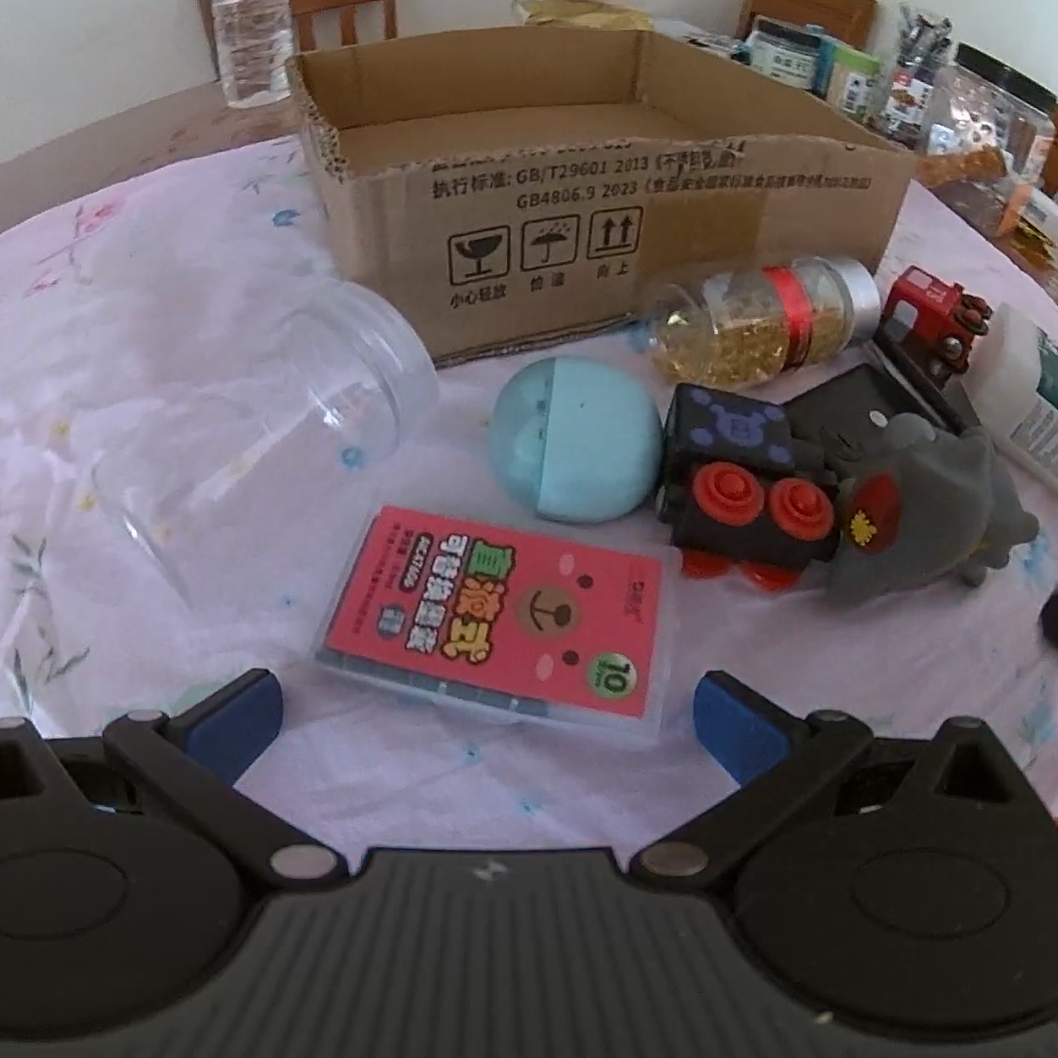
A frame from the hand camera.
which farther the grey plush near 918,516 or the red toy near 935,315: red toy
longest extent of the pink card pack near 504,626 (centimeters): 7.8
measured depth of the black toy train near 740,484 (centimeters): 15.1
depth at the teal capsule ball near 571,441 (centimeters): 16.8
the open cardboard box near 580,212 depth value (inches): 7.1
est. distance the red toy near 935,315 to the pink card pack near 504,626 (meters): 0.231
